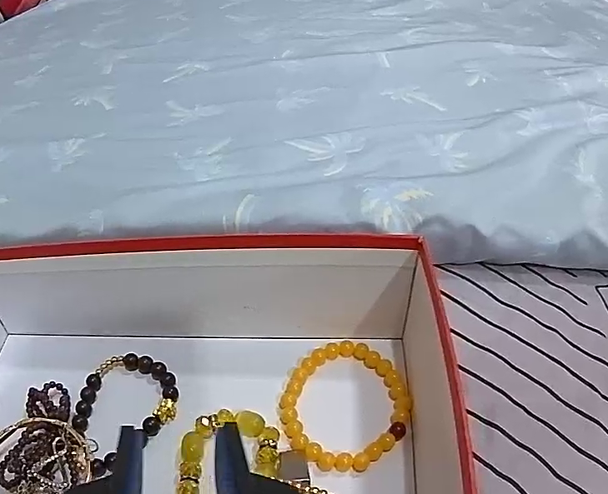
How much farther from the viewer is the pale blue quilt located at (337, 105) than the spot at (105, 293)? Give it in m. About 0.143 metres.
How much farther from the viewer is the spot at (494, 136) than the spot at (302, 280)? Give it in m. About 0.115 metres.
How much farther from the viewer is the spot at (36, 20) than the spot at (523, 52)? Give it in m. About 0.189 metres.
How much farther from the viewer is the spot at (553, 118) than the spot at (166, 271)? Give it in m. About 0.149 metres.
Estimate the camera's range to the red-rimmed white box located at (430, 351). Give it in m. About 0.198 metres.
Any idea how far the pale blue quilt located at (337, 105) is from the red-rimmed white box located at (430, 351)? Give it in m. About 0.236 metres.
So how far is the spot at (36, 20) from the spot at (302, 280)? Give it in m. About 0.723 metres.
